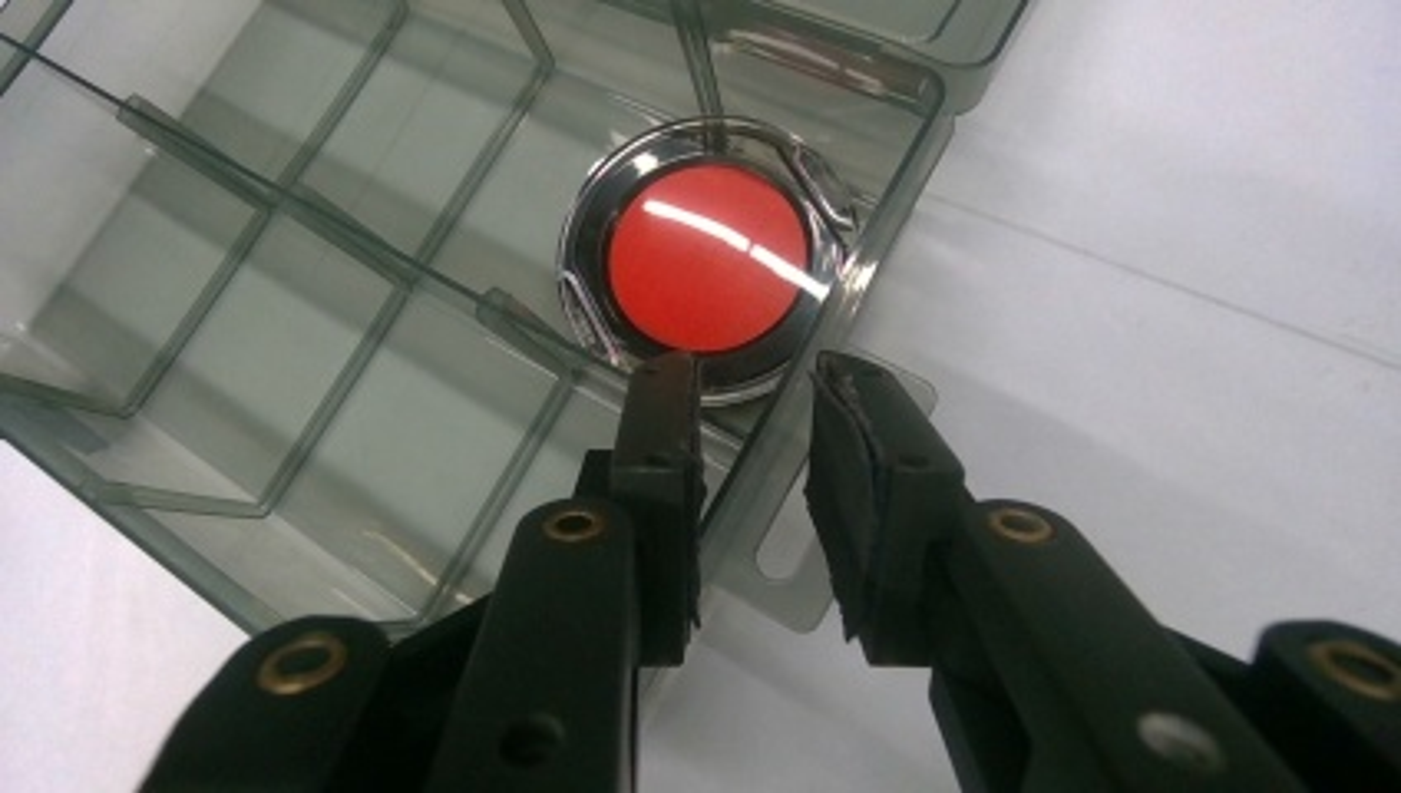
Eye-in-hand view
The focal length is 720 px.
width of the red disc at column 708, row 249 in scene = 1.5 in
